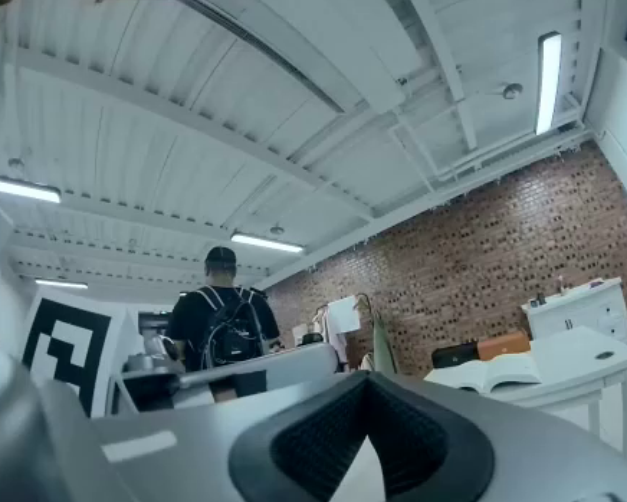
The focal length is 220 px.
The actual distance between the surface at 391,189 and the book @ 511,368 is close to 289 cm.
The book @ 511,368 lies at roughly 44 cm from the camera.
The camera is separated from the surface at 203,115 by 173 cm.
The image puts the surface at 193,212 at a depth of 296 cm.
Measured from the camera, the surface at 424,332 is 249 cm away.
The distance between the camera and the surface at 391,189 comes out to 298 cm.
Looking through the camera, the surface at 396,74 is about 120 cm away.
Seen from the camera, the surface at 446,308 lies at a depth of 235 cm.
